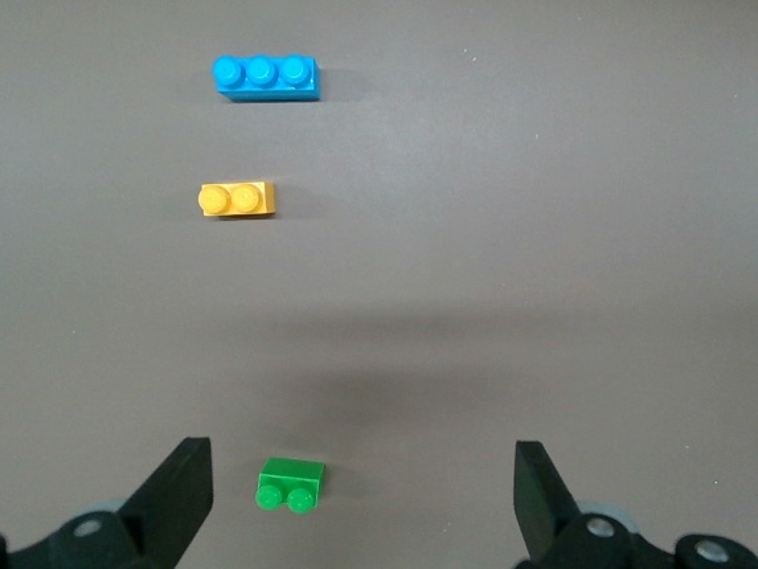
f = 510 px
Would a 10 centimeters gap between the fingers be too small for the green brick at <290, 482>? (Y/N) N
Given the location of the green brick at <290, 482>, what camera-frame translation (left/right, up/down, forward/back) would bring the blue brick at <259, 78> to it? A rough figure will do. 2 centimeters to the right, 40 centimeters down, 4 centimeters forward
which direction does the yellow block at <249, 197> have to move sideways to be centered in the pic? right
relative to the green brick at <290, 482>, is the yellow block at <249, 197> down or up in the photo up
